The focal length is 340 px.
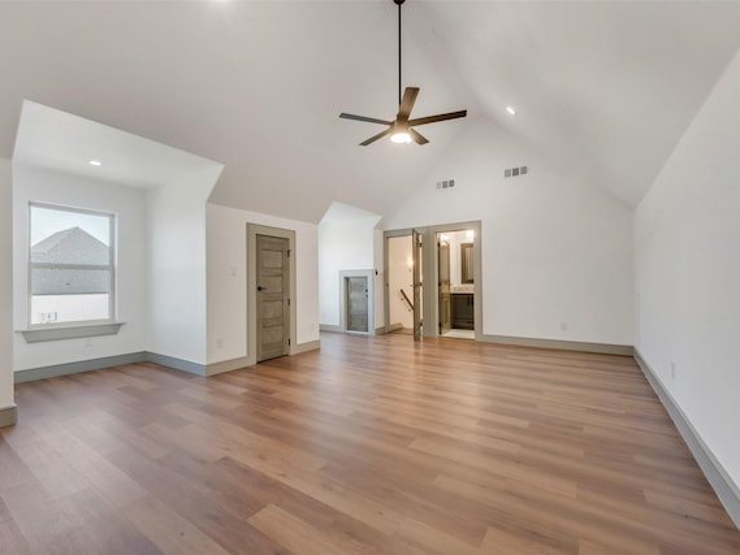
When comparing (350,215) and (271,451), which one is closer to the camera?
(271,451)

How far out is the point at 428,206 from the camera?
24.1ft

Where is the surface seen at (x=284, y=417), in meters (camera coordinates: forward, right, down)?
(3.06, -0.79, 1.28)

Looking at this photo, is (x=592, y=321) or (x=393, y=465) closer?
(x=393, y=465)

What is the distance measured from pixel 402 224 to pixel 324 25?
478 centimetres

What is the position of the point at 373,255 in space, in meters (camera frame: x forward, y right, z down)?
(7.70, 0.06, -0.50)

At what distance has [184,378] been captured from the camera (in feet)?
14.2

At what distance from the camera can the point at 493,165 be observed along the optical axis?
21.7ft

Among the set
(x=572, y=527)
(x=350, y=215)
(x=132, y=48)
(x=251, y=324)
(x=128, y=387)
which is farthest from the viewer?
(x=350, y=215)

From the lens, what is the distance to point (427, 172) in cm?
726

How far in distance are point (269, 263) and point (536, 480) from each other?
4.47 m

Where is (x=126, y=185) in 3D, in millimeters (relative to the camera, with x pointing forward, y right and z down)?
(5122, -3830, -1450)

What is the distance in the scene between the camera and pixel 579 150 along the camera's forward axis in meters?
4.39

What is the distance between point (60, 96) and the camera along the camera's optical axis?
8.67ft

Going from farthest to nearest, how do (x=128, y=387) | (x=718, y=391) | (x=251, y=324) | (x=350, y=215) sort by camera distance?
(x=350, y=215) → (x=251, y=324) → (x=128, y=387) → (x=718, y=391)

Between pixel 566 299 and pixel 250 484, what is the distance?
5.74 m

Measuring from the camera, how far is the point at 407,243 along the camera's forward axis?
861 centimetres

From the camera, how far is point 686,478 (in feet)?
7.22

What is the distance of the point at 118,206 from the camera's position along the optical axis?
511cm

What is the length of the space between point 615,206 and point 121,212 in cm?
785

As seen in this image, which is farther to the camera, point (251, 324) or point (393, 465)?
point (251, 324)

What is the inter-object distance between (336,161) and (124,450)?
429 centimetres

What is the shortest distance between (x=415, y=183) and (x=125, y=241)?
5.49 metres
